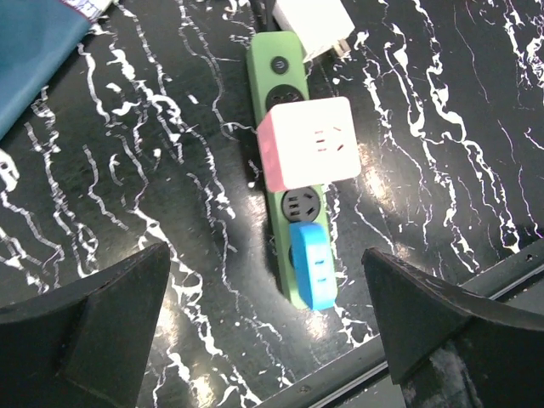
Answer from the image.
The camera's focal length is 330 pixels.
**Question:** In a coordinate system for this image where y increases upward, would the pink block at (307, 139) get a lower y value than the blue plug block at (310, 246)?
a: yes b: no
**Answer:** b: no

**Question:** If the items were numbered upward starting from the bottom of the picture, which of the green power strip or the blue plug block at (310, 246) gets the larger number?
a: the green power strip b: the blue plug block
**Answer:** a: the green power strip

